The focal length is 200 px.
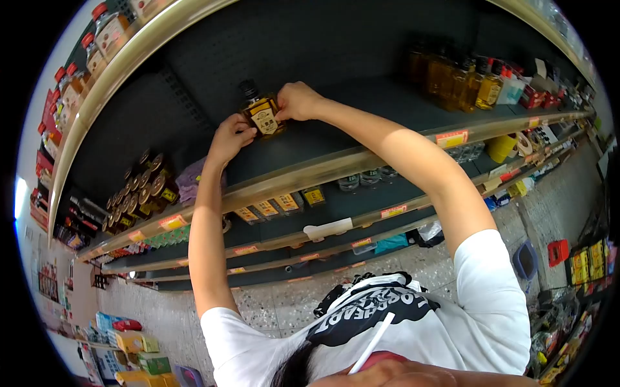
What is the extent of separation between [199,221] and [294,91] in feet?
0.872

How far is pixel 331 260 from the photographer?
1.187 meters

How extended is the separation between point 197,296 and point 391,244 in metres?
1.178

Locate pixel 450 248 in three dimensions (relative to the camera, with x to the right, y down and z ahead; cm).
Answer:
(16.4, 6.5, 20.1)

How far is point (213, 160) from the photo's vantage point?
0.976 feet

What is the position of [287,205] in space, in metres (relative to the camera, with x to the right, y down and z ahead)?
(-0.100, 0.028, 0.610)

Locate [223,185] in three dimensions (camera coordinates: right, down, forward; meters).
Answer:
(-0.198, -0.023, 0.377)

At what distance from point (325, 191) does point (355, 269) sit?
0.885 meters

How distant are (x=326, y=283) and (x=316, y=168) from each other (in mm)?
1209

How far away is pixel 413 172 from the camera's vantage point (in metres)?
0.250

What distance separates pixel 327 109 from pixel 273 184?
0.167 metres

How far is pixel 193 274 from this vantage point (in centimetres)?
26.2

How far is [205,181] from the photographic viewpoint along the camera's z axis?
0.292 m

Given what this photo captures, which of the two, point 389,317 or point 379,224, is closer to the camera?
point 389,317

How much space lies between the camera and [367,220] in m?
0.622

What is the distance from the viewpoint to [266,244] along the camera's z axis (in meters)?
0.629

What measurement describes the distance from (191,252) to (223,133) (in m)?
0.216

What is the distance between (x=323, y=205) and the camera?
688mm

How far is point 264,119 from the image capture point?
0.368 metres
